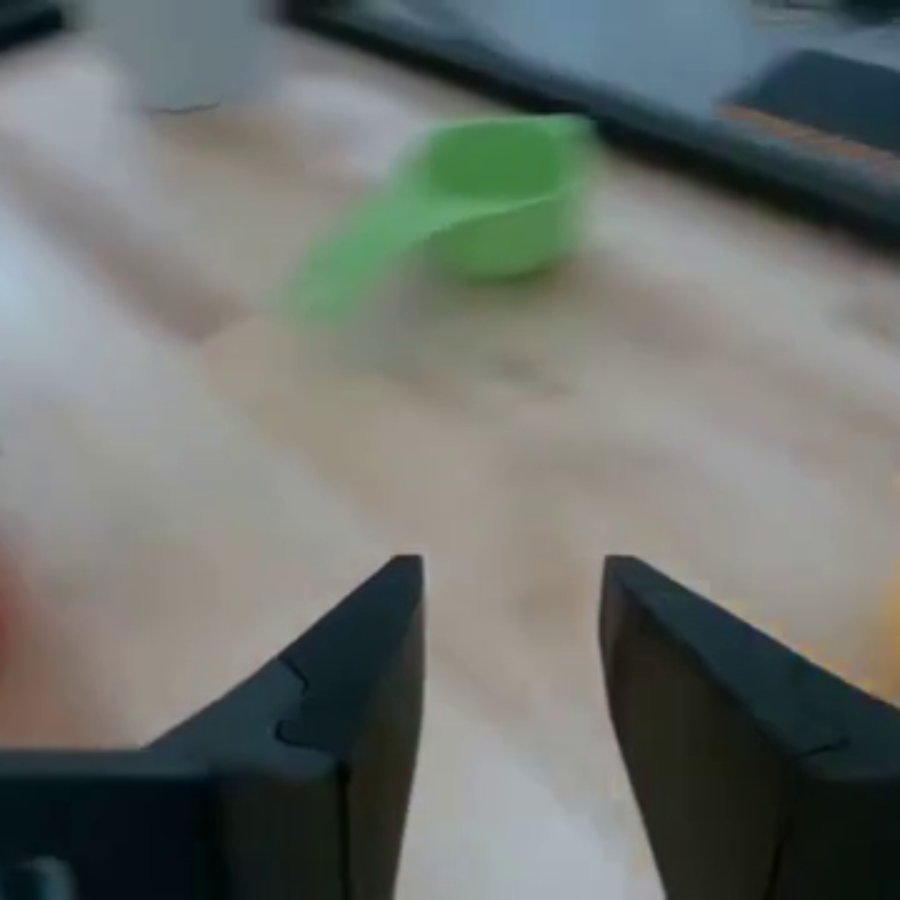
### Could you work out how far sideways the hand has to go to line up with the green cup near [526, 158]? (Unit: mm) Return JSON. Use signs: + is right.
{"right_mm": 25}

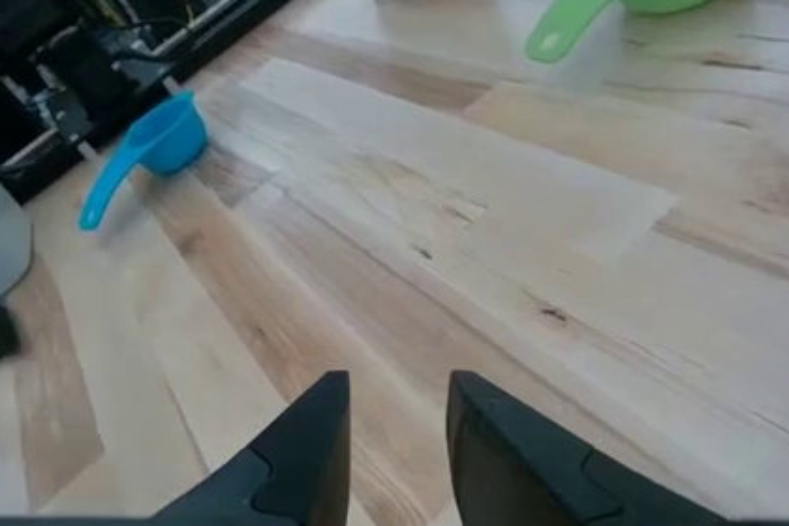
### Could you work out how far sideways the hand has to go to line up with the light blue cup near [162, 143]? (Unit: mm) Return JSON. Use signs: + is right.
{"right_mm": -152}

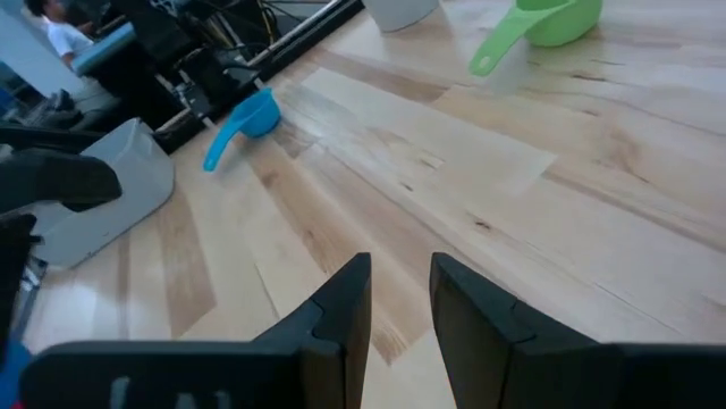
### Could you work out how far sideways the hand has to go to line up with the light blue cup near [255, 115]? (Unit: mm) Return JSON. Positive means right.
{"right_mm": -156}

